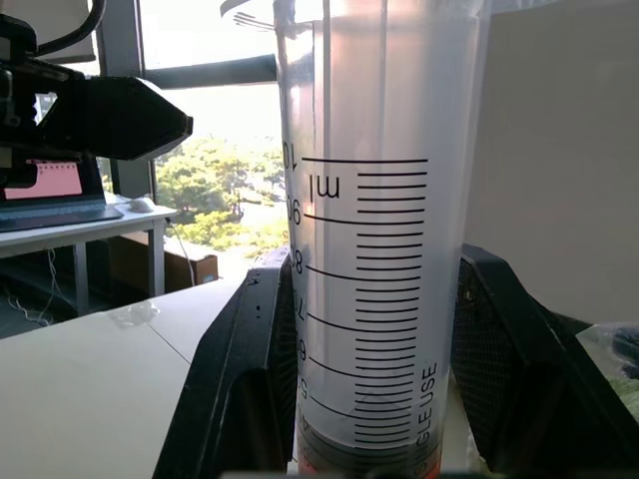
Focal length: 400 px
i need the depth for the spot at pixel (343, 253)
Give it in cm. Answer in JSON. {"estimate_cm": 6.3}
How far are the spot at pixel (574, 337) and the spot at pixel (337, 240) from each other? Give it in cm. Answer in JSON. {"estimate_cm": 4.0}
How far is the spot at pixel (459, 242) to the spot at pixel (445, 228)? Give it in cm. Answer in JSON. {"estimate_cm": 0.7}
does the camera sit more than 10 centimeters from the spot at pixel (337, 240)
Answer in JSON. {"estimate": false}
